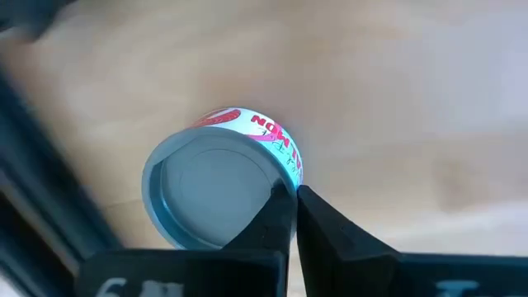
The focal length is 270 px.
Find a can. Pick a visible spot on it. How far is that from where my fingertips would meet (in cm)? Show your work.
Where the fingertips would meet: at (291, 198), depth ≈ 11.0 cm
Can: at (215, 167), depth ≈ 11.1 cm
Forward = object depth - fingertip depth = 11.1 - 11.0 = 0.1 cm
Right of the fingertips ≈ -3.1 cm
Down from the fingertips ≈ -1.2 cm
Straight-line distance = √(forward² + right² + down²) = √(0.1² + (-3.1)² + (-1.2)²) = 3.3 cm
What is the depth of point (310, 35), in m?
0.11
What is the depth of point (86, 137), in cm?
14.0
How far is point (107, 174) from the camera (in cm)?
15.0
